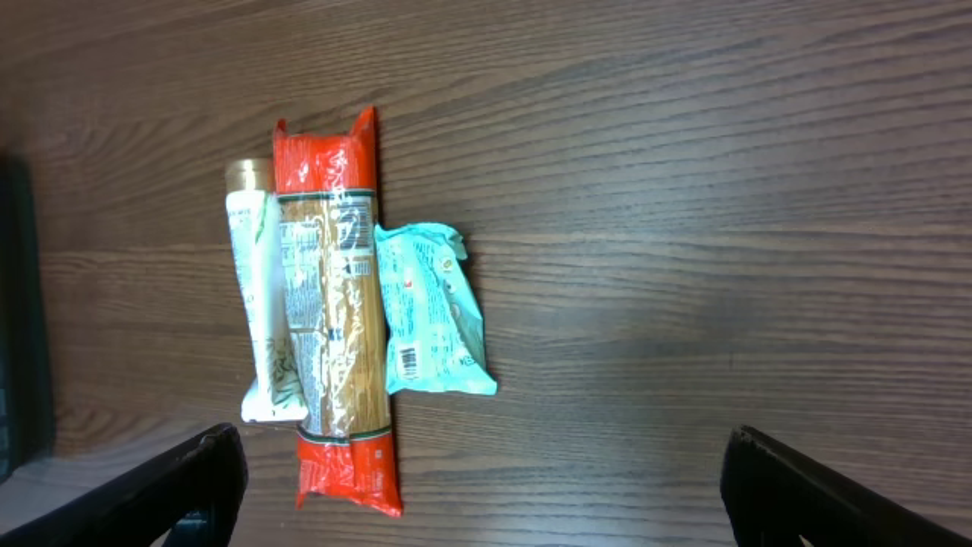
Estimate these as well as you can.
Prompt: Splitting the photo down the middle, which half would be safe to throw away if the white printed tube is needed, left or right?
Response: Right.

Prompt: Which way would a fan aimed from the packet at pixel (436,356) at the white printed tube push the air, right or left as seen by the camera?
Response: Left.

